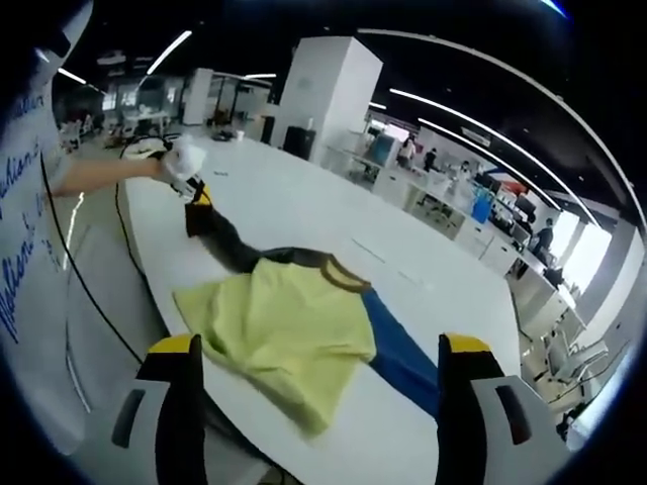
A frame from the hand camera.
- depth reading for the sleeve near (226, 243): 48.8 cm
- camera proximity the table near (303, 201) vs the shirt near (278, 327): The shirt
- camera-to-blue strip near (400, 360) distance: 34.3 cm
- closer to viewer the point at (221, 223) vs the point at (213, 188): The point at (221, 223)
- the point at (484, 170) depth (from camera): 442.9 cm
